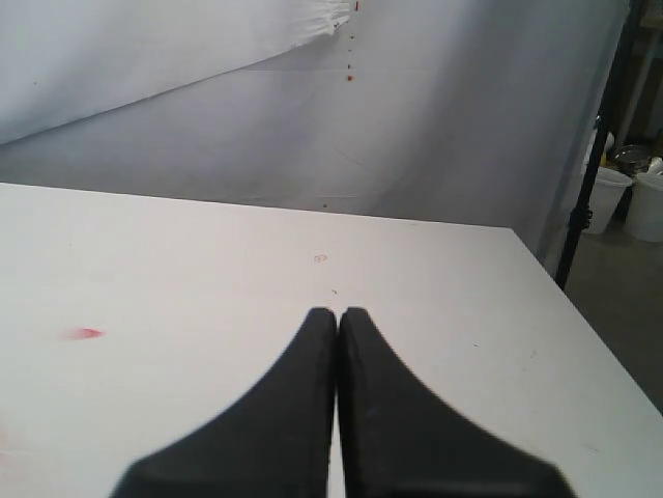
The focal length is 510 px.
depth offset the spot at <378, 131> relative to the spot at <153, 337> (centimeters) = 51.9
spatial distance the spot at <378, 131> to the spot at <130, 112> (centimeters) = 44.7
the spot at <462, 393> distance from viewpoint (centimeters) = 41.7
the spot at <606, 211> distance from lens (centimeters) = 253.5
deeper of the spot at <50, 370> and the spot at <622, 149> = spot at <622, 149>
